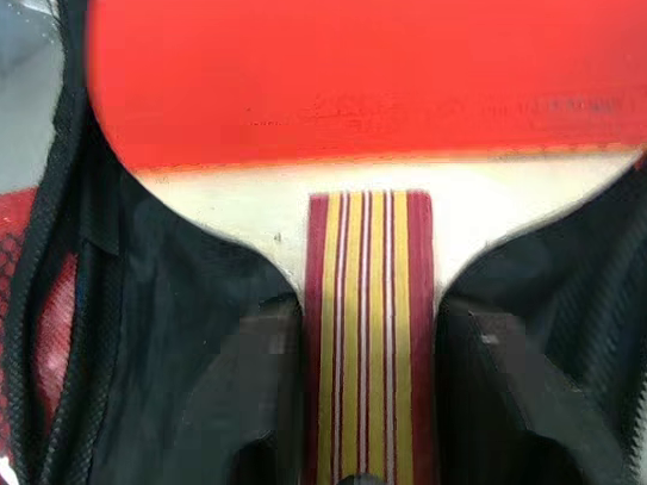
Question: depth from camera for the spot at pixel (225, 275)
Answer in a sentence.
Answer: Seen from the camera, the spot at pixel (225, 275) lies at a depth of 12.9 cm.

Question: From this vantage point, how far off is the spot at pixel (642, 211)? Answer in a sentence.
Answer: The spot at pixel (642, 211) has a depth from the camera of 10.9 cm.

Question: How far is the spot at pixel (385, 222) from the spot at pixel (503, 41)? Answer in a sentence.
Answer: The distance of the spot at pixel (385, 222) from the spot at pixel (503, 41) is about 4.7 cm.

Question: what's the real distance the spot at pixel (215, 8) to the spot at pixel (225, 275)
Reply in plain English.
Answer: Straight-line distance, the spot at pixel (215, 8) to the spot at pixel (225, 275): 6.8 cm.

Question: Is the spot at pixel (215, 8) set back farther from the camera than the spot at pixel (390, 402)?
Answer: yes

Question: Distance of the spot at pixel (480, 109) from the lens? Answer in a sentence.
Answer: The z-distance from the camera to the spot at pixel (480, 109) is 10.0 cm.

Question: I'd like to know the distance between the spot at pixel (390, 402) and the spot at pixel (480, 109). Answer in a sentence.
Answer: Between the spot at pixel (390, 402) and the spot at pixel (480, 109), the distance is 6.3 cm.

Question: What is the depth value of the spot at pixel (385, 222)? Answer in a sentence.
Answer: The spot at pixel (385, 222) has a depth from the camera of 9.5 cm.

